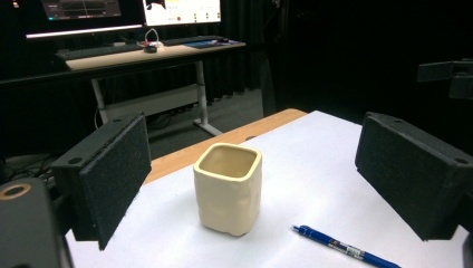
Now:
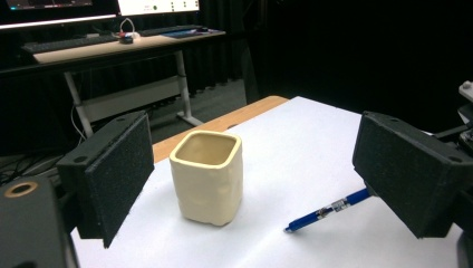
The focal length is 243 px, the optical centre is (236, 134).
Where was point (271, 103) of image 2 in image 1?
[289, 116]
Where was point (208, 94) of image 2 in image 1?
[225, 102]
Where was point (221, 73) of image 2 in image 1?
[239, 82]
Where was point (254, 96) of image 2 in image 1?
[272, 107]
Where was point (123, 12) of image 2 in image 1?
[148, 23]
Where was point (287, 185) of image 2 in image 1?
[303, 200]
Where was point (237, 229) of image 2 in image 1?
[253, 240]
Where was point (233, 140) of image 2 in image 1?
[254, 154]
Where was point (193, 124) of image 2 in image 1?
[210, 132]
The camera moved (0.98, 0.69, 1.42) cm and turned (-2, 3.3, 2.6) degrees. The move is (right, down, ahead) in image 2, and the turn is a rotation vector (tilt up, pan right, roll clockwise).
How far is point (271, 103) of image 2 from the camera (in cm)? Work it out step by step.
In image 1: (289, 116)
Lens distortion: small
With the camera's turn undone = (289, 116) rotated by (2, -3.3, -2.6) degrees = (274, 106)
Parallax in x = 274 − 271 = 3 px, too small to triangulate
Estimated depth ≈ 75.7 cm
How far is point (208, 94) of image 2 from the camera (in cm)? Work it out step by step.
In image 1: (225, 102)
Lens distortion: small
With the camera's turn undone = (225, 102) rotated by (2, -3.3, -2.6) degrees = (209, 94)
Parallax in x = 209 − 208 = 1 px, too small to triangulate
Estimated depth ≈ 261.2 cm
